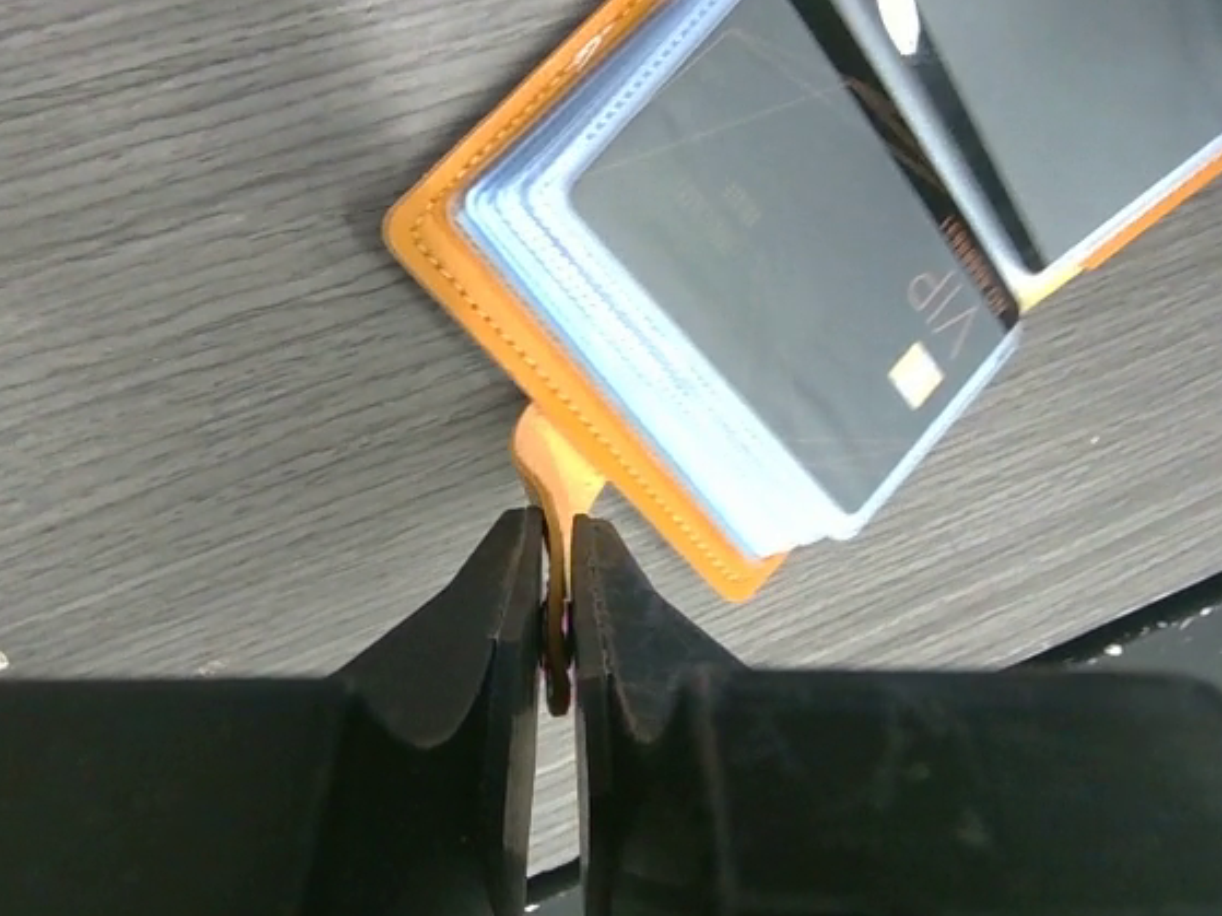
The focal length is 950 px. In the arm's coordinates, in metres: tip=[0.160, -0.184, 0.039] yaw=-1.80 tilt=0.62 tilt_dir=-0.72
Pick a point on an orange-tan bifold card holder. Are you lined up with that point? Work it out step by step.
Orange-tan bifold card holder: pixel (899, 92)
Where the gripper would land if it went straight down: (508, 478)
Error right in the image ≈ 0.064 m
Error up in the image ≈ 0.066 m
Image right, in the arm's axes = (cos(yaw), sin(yaw)) = (cos(-1.80), sin(-1.80)) = (-0.227, -0.974)
Image up, in the arm's axes = (-sin(yaw), cos(yaw)) = (0.974, -0.227)
Move = error right × image right + error up × image up = 0.064 × (-0.227, -0.974) + 0.066 × (0.974, -0.227) = (0.050, -0.077) m
New position = tip + move = (0.160, -0.184) + (0.050, -0.077) = (0.210, -0.261) m
Length of the move = √(0.050² + (-0.077)²) = 0.092 m
Lined up (within 0.02 m)? 0.092 ≥ 0.02, so no
